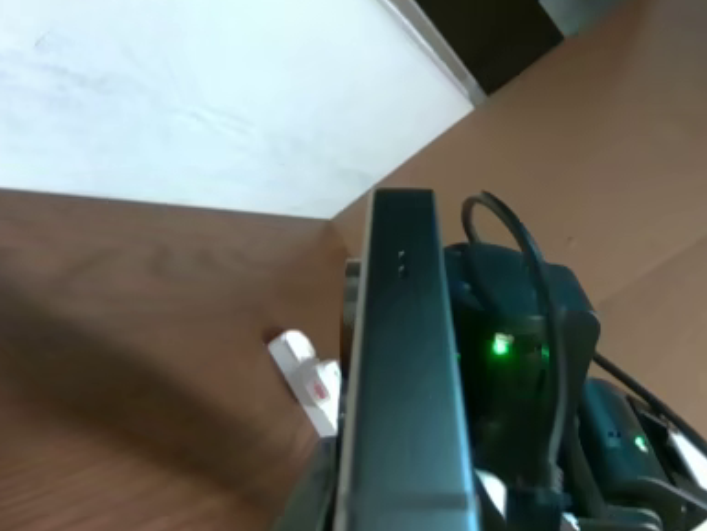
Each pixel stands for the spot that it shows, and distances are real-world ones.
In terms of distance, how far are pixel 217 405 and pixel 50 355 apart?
0.581 feet

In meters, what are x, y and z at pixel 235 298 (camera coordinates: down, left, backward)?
(0.041, 0.145, -0.768)

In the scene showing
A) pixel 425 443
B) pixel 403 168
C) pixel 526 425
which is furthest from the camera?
pixel 403 168

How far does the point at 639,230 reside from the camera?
0.959 metres

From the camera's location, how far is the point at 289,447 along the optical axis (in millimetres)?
681

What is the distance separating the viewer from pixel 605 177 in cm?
97.7

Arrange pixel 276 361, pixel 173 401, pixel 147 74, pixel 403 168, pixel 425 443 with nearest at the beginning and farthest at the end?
1. pixel 425 443
2. pixel 147 74
3. pixel 173 401
4. pixel 276 361
5. pixel 403 168

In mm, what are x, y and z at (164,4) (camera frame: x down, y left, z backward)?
(-197, 141, -460)

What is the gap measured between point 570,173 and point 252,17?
66.8cm

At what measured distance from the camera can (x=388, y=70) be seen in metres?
0.737

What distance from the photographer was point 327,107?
739mm

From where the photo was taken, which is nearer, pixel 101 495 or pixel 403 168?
pixel 101 495

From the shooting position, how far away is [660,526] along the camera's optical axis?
0.810 ft

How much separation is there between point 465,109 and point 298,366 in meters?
0.557

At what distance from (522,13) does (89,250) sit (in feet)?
2.339

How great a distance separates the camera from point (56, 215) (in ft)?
1.971

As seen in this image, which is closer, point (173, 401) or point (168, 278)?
point (173, 401)

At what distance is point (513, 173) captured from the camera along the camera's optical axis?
104.3cm

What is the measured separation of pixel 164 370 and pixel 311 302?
365 mm

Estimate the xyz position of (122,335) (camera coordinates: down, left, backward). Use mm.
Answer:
(65, 215, -580)

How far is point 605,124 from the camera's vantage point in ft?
3.184

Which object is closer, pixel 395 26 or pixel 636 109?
pixel 395 26

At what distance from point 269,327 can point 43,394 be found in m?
0.345
